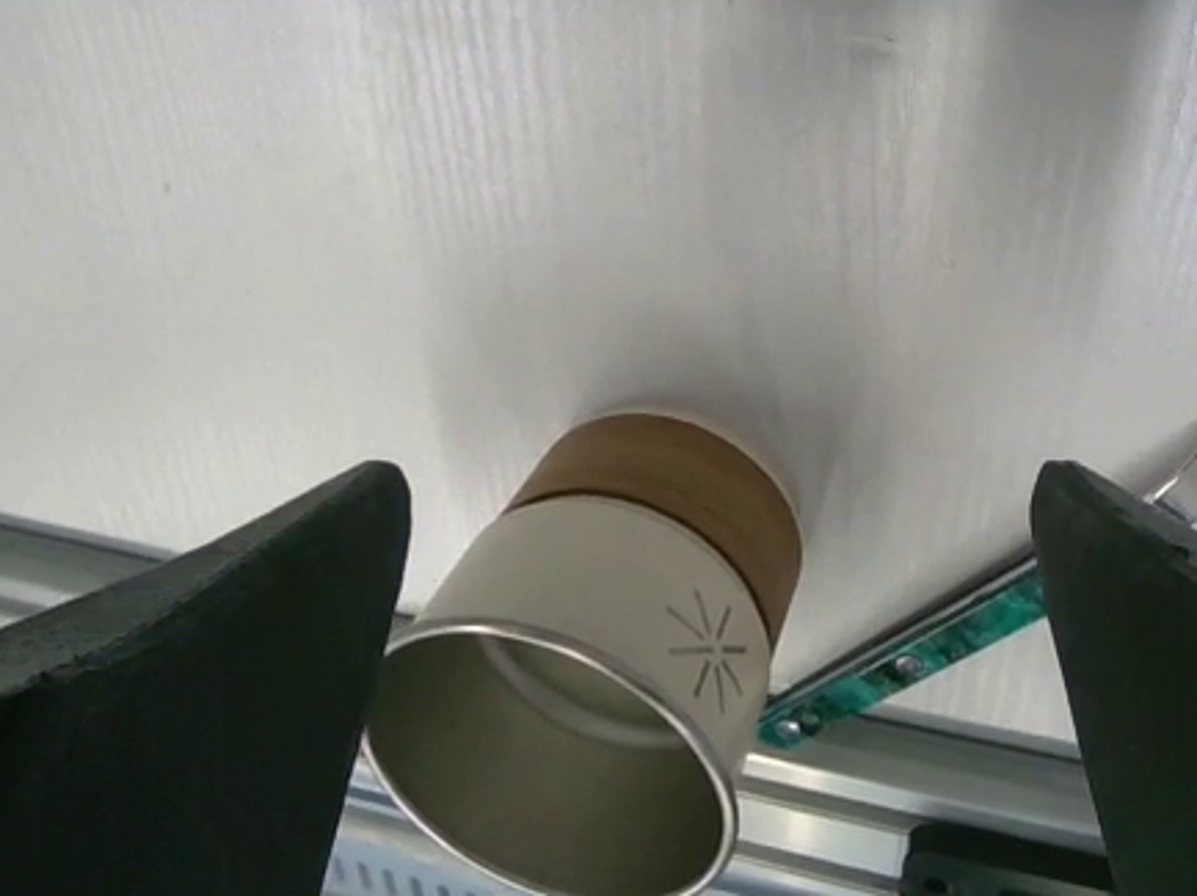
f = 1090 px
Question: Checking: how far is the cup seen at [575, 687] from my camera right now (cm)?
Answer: 25.6 centimeters.

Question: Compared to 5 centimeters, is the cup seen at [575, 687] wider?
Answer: Yes.

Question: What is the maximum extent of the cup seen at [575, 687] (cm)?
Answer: 10.2 centimeters.

